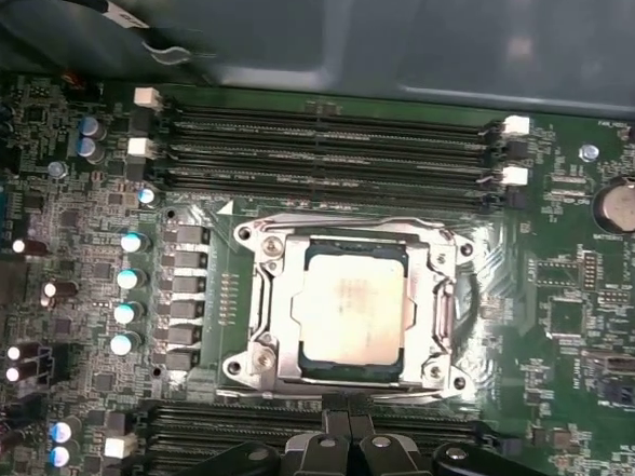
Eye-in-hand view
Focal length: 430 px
[request] Can you measure the cpu near (349, 309) to point (53, 41) (centimetres)? Number only.
[reply] 15.3
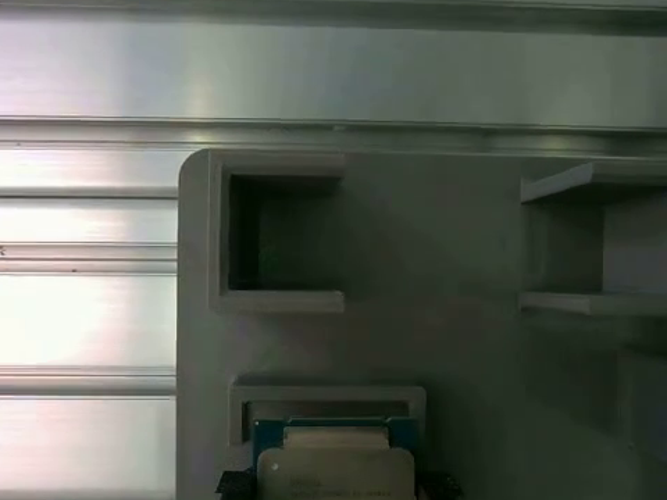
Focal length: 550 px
[request] Can you measure point (437, 302) to the holder plate near (484, 357) (centimetres)? Number only.
[reply] 2.3
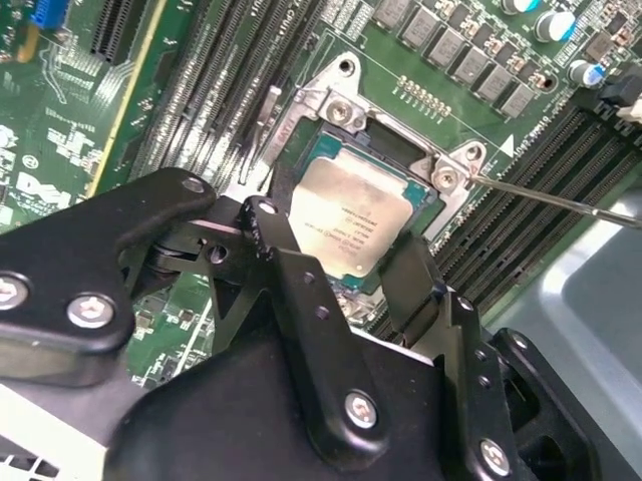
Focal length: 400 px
[request] Can you measure the cpu near (351, 214) to point (475, 300) (centimetres)? Number only.
[reply] 7.6
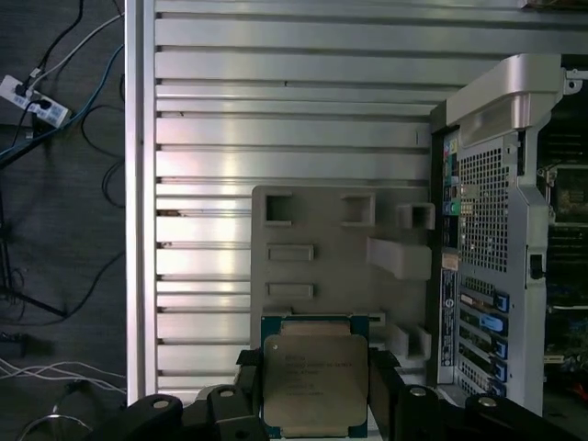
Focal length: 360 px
[request] Can you measure the computer case near (482, 203) to point (32, 20) (centimetres)? Number only.
[reply] 152.7
